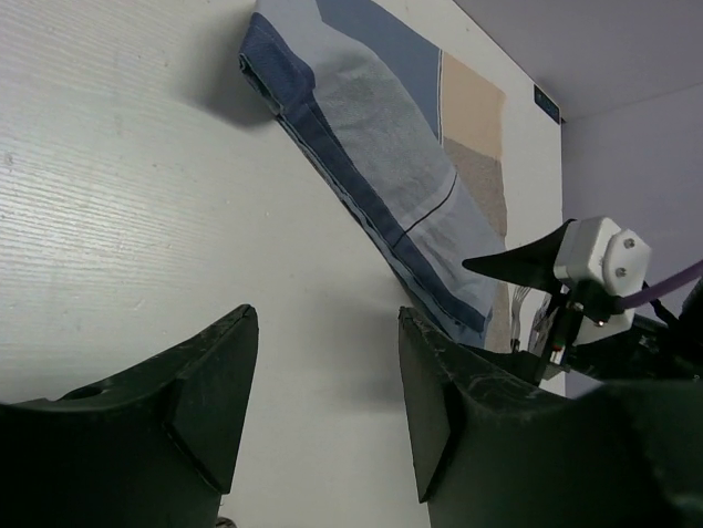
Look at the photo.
**Question:** Is the spot at pixel (463, 498) at less than 10 cm from the camera?
**Answer:** yep

**Question:** Depth-wise, the spot at pixel (672, 455) or the spot at pixel (354, 75): which comes first?
**Answer:** spot at pixel (672, 455)

**Question:** how far away is the spot at pixel (487, 17) from the camera in this shot
I need it in centimetres. Just the number.
**Answer:** 59.5

**Question:** In this picture, how far from the camera is the spot at pixel (517, 62)? I need it in centimetres. Just the number.
**Answer:** 68.7

**Question:** Who's farther from the camera here, the spot at pixel (357, 436) or the spot at pixel (53, 33)?
**Answer:** spot at pixel (357, 436)

**Question:** need distance the spot at pixel (672, 455) to the spot at pixel (53, 33)
I need it in centimetres. Just the number.
**Answer:** 33.1

